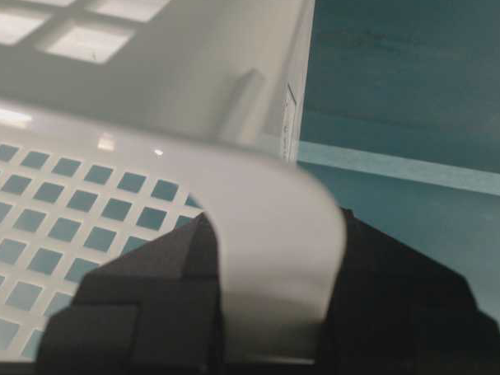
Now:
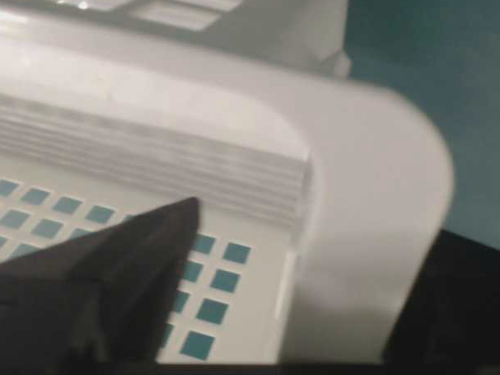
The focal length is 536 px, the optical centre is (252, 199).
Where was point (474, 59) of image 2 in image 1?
out of view
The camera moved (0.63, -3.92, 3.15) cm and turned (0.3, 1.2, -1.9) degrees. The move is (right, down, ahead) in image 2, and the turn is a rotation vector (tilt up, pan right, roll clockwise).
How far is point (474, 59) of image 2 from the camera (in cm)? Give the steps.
Match in image 1: out of view, so can't triangulate
Depth ≈ 17.8 cm
